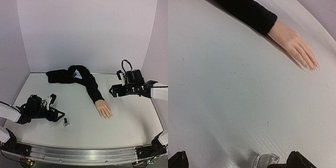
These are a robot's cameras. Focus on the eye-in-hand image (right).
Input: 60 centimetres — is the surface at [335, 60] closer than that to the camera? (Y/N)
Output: Y
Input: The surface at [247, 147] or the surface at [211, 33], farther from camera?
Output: the surface at [211, 33]
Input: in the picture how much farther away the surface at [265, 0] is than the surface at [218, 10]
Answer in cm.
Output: 14.4 centimetres
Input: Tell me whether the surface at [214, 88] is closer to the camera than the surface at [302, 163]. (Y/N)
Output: N
